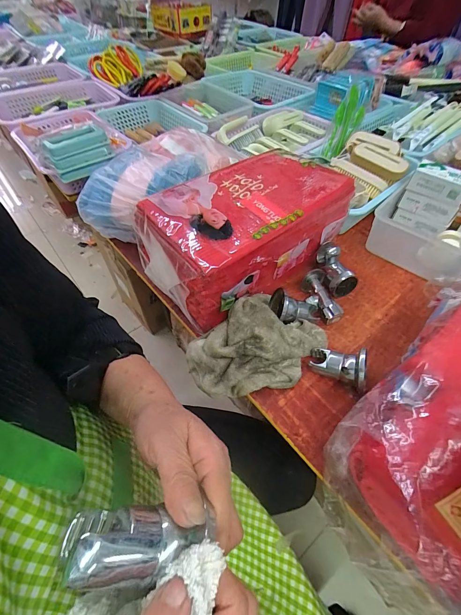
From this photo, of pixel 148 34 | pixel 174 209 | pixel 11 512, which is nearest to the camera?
pixel 11 512

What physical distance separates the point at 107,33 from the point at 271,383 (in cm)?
208.6

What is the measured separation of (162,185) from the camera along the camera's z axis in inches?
20.12

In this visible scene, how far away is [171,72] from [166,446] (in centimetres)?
133.4

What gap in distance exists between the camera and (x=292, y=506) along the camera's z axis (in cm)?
46.1

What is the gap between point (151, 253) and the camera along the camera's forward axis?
454 millimetres

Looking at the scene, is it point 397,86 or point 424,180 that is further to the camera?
point 397,86

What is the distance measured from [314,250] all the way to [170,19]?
1.792 meters

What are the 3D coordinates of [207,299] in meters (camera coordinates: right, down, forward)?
(-0.031, -0.010, 0.394)

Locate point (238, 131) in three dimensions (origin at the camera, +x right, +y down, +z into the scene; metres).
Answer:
(0.022, -0.474, 0.783)

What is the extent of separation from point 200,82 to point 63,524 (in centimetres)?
127.1

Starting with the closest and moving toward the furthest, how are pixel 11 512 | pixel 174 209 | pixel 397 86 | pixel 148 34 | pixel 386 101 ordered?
1. pixel 11 512
2. pixel 174 209
3. pixel 386 101
4. pixel 397 86
5. pixel 148 34

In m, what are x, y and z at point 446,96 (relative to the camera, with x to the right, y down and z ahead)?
(0.633, -0.618, 0.854)

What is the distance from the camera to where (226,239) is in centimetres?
38.1

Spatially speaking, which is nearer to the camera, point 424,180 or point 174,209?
point 174,209

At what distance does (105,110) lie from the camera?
0.922 meters

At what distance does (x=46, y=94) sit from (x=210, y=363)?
1.223 meters

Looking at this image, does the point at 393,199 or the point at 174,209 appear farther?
the point at 393,199

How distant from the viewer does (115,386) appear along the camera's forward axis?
0.275 m

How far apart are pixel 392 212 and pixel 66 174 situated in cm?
70.2

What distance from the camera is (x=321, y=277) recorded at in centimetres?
51.5

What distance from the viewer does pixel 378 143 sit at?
67.0cm

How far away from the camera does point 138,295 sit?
2.993 feet
